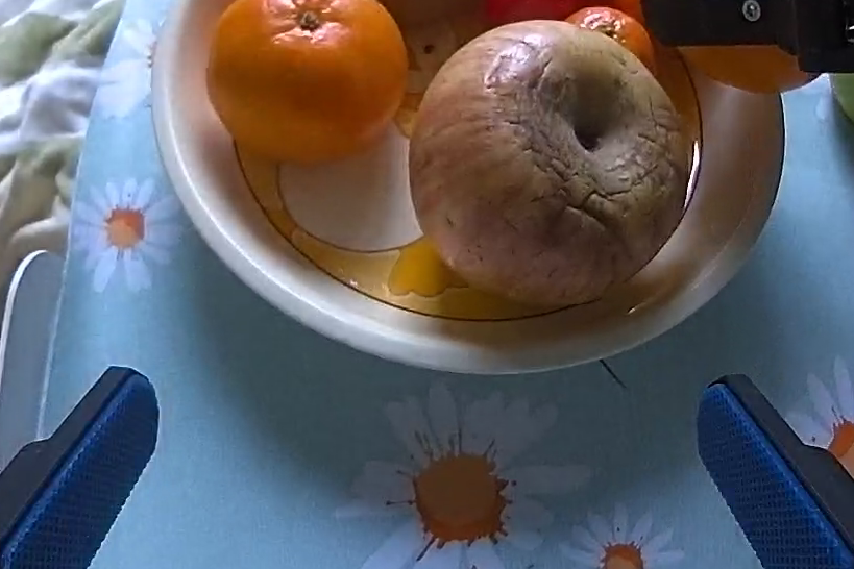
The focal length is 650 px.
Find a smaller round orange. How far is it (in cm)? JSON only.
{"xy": [307, 67], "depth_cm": 16.3}
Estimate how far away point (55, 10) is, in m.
0.466
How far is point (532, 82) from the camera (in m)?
0.140
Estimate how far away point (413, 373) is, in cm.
17.8
